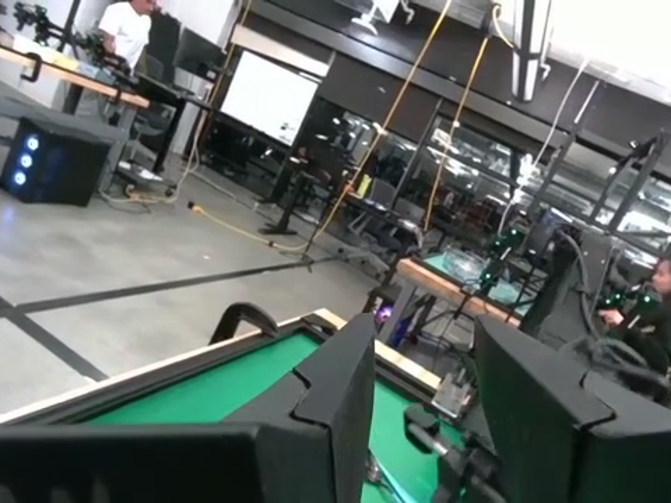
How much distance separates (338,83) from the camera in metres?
5.069

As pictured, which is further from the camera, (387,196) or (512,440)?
(387,196)

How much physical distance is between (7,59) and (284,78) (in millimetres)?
2842

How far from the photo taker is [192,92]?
3673 mm

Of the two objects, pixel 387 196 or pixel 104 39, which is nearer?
pixel 104 39

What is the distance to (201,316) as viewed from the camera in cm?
252.4

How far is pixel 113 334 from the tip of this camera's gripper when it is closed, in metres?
2.192

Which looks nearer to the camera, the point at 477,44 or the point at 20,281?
the point at 20,281

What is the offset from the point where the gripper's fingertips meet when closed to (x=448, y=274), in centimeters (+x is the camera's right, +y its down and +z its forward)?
(53.4, 9.3, 206.9)

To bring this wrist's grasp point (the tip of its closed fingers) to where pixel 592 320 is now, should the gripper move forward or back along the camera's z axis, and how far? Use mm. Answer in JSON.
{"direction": "forward", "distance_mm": 413}

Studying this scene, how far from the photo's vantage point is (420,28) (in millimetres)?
4782

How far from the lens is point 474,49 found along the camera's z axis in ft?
15.264

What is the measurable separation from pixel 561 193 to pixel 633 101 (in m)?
1.131

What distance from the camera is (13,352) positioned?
169.9 cm

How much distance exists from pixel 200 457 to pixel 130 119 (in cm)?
376.3

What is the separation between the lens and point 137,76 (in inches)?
135.11

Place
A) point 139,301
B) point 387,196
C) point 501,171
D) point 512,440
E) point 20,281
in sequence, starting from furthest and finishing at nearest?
point 501,171
point 387,196
point 139,301
point 20,281
point 512,440

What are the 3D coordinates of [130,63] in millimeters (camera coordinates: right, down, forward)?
(-1440, -1336, 3383)

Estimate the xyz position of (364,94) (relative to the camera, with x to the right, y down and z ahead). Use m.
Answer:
(0.331, -1.732, 4.999)

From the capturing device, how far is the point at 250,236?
13.847 feet

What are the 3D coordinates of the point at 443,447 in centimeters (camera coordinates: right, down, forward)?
(11.0, 19.8, 44.4)

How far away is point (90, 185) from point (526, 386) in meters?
3.533

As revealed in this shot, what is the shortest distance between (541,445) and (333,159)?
3.913m

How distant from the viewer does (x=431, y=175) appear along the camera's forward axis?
481.2 centimetres

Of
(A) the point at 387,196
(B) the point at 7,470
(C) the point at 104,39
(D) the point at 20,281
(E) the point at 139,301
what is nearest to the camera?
(B) the point at 7,470

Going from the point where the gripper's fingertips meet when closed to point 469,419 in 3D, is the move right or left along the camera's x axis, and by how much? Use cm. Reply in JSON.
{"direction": "right", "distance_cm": 21.3}

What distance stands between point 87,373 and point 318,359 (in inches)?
76.65
